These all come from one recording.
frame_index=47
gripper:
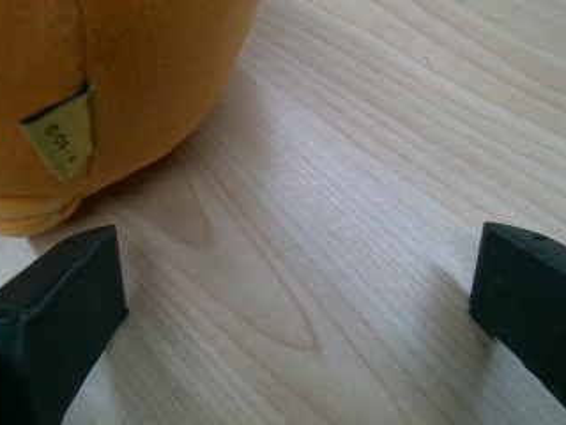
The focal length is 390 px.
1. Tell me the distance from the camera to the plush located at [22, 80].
5.3 cm
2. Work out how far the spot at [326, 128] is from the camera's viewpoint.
12.6 cm
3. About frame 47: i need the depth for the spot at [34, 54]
5.1 cm
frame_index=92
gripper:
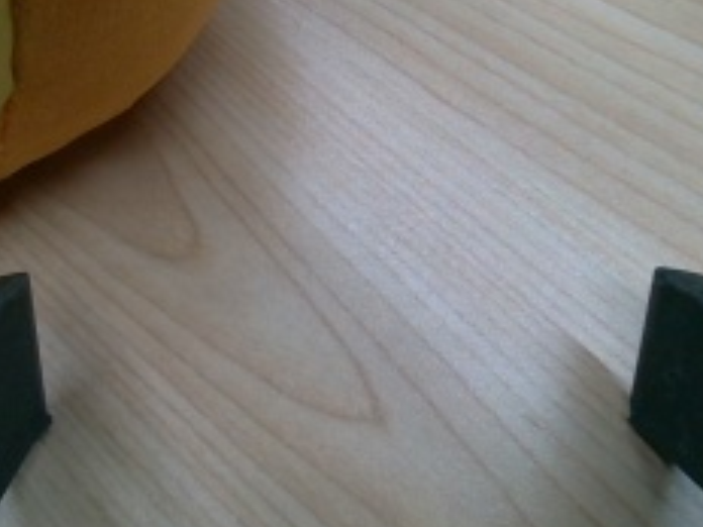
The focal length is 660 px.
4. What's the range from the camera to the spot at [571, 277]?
11.3 cm
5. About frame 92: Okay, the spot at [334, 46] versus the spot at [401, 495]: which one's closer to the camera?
the spot at [401, 495]
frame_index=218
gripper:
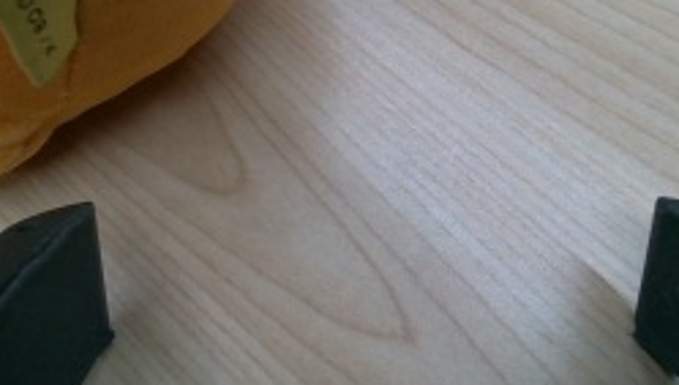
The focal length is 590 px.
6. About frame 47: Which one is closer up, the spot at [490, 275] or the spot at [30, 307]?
the spot at [30, 307]
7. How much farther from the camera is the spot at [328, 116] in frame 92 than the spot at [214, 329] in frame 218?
2.6 cm
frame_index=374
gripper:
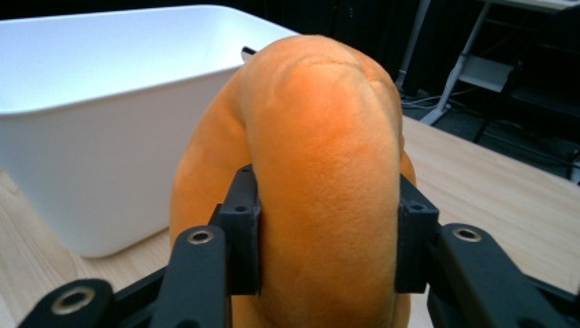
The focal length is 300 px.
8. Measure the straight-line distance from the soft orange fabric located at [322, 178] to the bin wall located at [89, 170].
18.5 cm
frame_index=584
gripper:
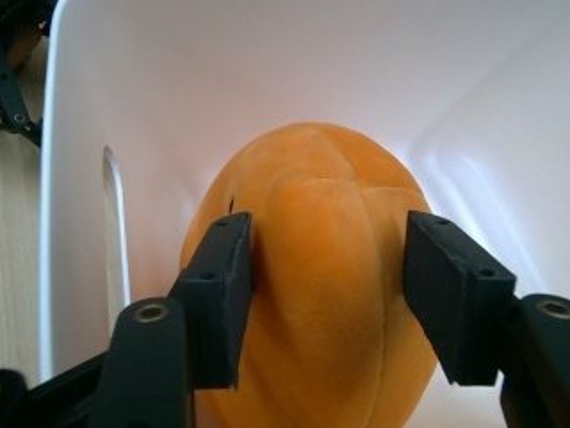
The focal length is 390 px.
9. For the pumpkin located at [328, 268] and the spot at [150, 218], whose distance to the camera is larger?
the spot at [150, 218]
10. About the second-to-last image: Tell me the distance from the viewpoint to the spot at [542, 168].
147.9 cm
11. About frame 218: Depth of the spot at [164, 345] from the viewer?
9.7 cm
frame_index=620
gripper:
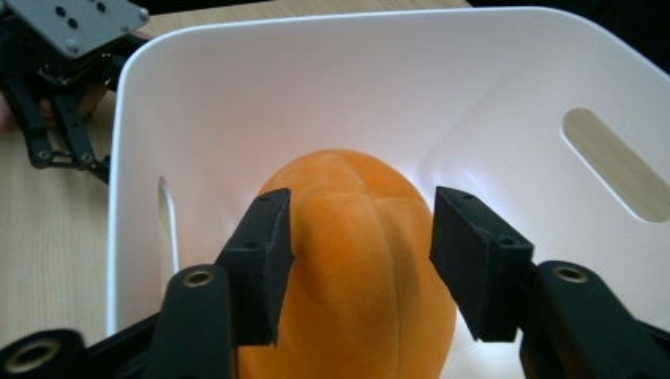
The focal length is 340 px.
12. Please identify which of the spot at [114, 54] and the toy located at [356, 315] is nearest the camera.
the toy located at [356, 315]
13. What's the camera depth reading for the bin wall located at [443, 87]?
23.6 cm
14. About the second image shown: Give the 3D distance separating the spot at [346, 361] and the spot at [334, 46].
6.6 cm
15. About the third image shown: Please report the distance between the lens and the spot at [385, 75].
12.3 cm
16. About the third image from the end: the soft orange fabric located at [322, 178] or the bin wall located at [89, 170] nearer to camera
the soft orange fabric
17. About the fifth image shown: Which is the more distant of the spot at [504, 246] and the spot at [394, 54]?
the spot at [504, 246]
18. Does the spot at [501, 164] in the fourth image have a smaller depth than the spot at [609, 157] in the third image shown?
no
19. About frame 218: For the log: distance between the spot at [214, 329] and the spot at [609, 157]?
8.0 cm
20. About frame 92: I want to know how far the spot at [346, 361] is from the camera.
10.3 cm
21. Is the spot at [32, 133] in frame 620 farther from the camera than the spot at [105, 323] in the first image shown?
yes
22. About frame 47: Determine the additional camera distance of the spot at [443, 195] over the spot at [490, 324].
2.8 cm
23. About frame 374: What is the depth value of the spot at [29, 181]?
18.2 cm
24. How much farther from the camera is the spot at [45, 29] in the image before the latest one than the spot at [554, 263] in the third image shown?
16.0 cm
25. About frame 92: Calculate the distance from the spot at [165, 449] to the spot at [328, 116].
6.7 cm
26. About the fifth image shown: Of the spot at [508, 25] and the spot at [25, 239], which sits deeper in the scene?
the spot at [25, 239]
